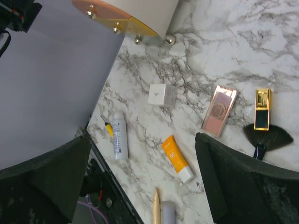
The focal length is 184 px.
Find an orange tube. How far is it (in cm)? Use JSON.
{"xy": [177, 158], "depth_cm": 44.1}
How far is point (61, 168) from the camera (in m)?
0.100
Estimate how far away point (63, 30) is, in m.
0.606
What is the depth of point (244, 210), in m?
0.075
